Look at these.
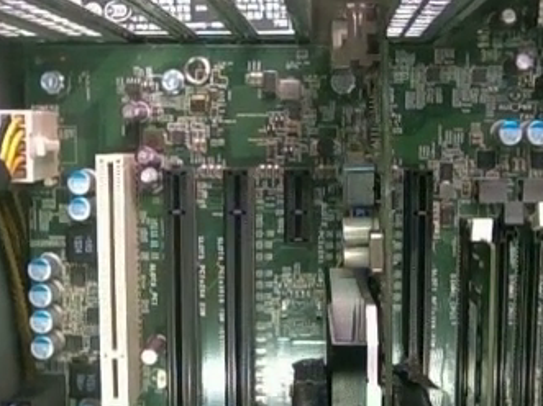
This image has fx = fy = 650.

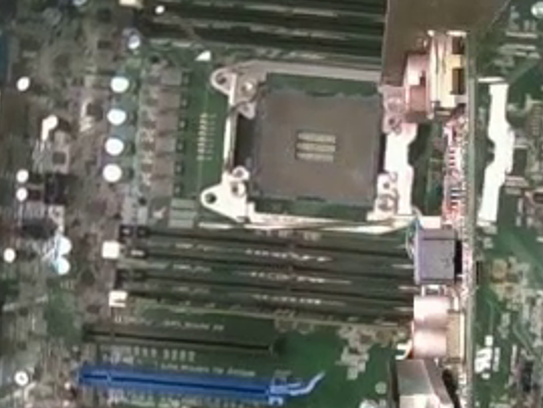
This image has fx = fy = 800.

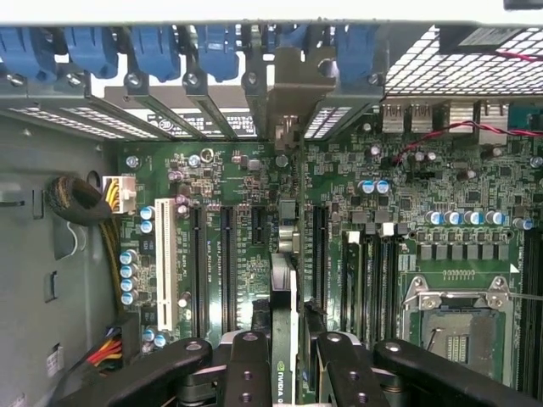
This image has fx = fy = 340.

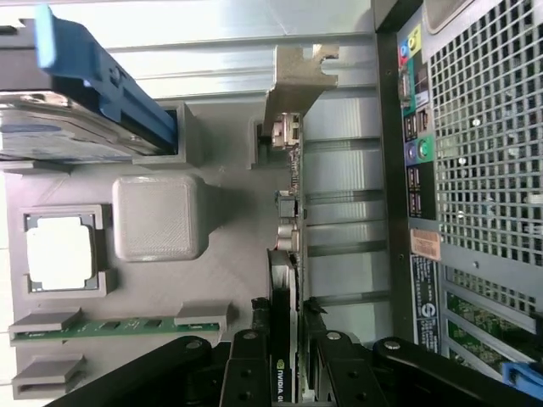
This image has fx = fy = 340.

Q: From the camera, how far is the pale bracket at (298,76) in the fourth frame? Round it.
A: Along the camera's viewing axis, the pale bracket at (298,76) in the fourth frame is 0.11 m out.
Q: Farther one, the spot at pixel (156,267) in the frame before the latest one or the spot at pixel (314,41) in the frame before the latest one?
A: Of the spot at pixel (156,267) in the frame before the latest one and the spot at pixel (314,41) in the frame before the latest one, the camera is farther from the spot at pixel (156,267) in the frame before the latest one.
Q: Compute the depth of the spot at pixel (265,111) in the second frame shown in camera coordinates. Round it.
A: In camera coordinates, the spot at pixel (265,111) in the second frame shown has a depth of 0.38 m.
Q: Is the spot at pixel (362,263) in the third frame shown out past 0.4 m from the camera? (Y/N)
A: N
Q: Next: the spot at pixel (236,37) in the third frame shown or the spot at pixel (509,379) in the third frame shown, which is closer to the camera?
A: Looking at the spot at pixel (236,37) in the third frame shown and the spot at pixel (509,379) in the third frame shown, the camera sits closer to the spot at pixel (236,37) in the third frame shown.
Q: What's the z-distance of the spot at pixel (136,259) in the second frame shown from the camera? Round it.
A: The spot at pixel (136,259) in the second frame shown is at a depth of 0.38 m.
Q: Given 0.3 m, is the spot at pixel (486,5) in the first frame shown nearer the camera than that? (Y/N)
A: Y
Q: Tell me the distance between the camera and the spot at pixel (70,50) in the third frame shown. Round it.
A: The spot at pixel (70,50) in the third frame shown sits 0.10 m from the camera.
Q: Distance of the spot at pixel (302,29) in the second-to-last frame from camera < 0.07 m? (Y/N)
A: N
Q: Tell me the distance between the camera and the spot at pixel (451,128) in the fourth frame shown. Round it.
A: The spot at pixel (451,128) in the fourth frame shown appears at a camera distance of 0.18 m.
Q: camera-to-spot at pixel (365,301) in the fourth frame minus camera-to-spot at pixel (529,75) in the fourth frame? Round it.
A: Compared with the spot at pixel (529,75) in the fourth frame, the spot at pixel (365,301) in the fourth frame is farther from the lens by 0.13 m.
